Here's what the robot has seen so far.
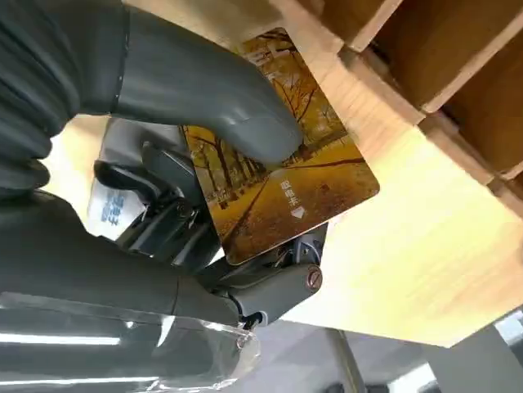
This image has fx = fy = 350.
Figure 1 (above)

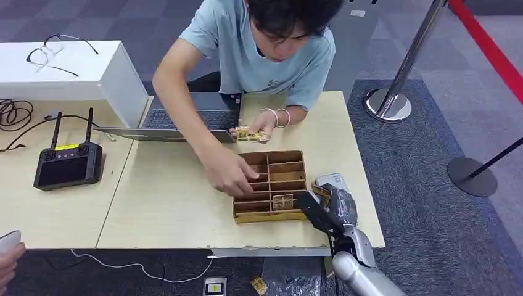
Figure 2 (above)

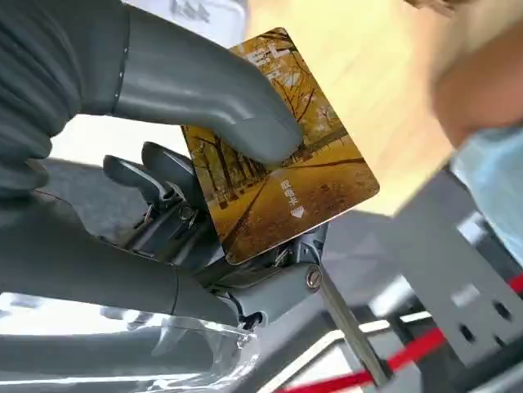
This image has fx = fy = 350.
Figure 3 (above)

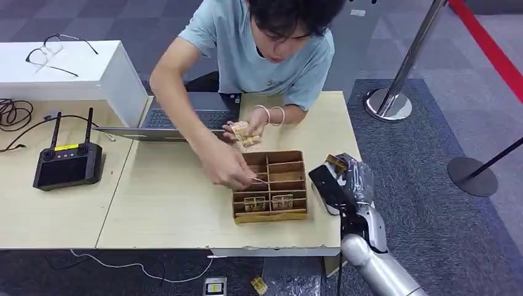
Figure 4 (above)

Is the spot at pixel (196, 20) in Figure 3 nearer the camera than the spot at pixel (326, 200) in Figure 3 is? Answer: no
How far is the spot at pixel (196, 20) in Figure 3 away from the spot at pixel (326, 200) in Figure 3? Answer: 15.9 centimetres
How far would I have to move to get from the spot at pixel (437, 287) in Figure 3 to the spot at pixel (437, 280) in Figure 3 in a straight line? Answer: 1.8 centimetres
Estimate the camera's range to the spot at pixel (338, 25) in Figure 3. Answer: 28.5 centimetres
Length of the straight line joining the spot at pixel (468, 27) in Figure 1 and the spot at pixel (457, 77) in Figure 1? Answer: 1.4 centimetres
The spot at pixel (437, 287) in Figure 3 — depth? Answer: 91.9 centimetres
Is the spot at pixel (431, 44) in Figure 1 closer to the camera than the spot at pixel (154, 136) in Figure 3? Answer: yes
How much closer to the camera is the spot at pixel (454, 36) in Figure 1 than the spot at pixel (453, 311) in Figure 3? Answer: 78.2 centimetres
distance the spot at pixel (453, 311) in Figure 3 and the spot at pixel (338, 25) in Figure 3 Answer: 84.3 centimetres
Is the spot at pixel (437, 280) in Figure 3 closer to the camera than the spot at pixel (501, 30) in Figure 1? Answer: no
